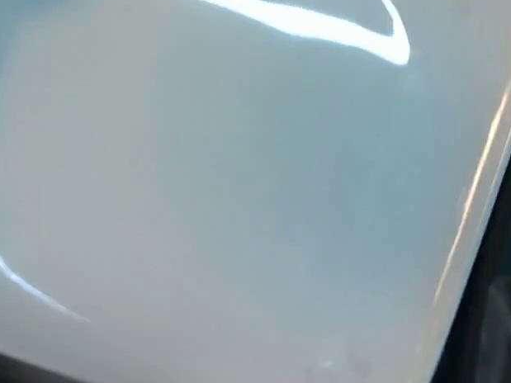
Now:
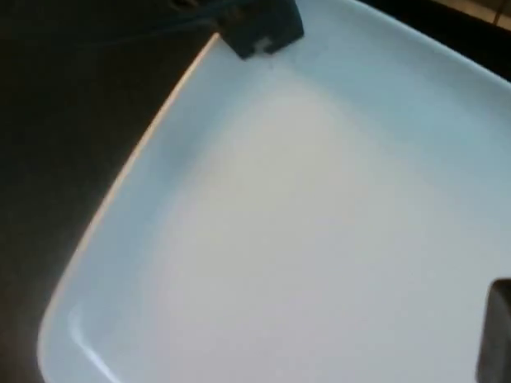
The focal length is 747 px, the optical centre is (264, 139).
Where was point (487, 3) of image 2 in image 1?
out of view
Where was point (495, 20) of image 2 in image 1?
out of view
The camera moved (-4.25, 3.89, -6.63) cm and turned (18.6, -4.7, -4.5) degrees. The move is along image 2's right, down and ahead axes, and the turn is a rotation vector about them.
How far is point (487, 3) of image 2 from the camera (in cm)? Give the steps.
In image 1: out of view, so can't triangulate
Estimated depth: about 44.3 cm
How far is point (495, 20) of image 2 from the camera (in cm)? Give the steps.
In image 1: out of view, so can't triangulate
Estimated depth: about 44.6 cm
